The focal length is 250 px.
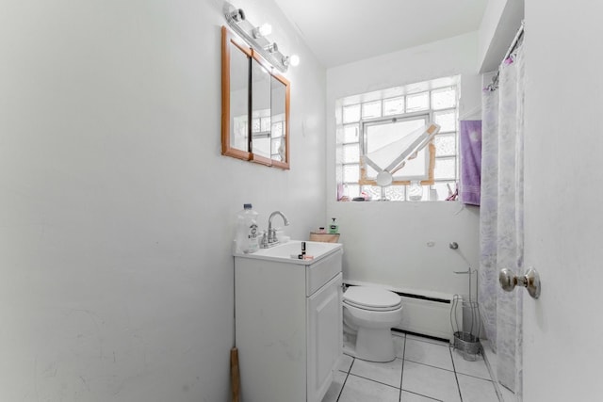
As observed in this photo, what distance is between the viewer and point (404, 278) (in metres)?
2.30

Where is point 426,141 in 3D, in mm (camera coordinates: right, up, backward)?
(1171, 557, -2385)

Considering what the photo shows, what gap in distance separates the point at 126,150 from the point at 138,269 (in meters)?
0.44

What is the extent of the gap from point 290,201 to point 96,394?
1.42 meters

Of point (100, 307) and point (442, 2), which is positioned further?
point (442, 2)

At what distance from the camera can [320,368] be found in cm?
133

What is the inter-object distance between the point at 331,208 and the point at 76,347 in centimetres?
212

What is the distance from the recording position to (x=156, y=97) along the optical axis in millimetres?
1015

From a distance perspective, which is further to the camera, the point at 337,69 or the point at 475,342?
the point at 337,69

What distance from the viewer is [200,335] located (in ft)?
3.91

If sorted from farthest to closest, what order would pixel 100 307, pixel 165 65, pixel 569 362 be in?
1. pixel 165 65
2. pixel 100 307
3. pixel 569 362

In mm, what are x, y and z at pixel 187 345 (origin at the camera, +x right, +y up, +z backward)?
(-506, -646, -1133)

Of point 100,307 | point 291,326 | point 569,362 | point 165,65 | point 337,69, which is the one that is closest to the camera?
point 569,362

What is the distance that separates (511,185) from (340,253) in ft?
3.55

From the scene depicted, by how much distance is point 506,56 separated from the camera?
62.7 inches

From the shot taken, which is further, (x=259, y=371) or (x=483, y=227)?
(x=483, y=227)

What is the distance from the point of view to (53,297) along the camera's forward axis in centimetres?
73

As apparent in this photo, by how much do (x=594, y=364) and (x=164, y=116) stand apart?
1.34 metres

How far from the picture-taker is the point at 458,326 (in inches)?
79.7

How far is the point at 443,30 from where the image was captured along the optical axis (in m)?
2.05

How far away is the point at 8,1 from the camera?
0.66 m

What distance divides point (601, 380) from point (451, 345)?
6.60ft

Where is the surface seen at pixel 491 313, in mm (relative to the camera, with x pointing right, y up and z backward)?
(1315, -777, -1762)
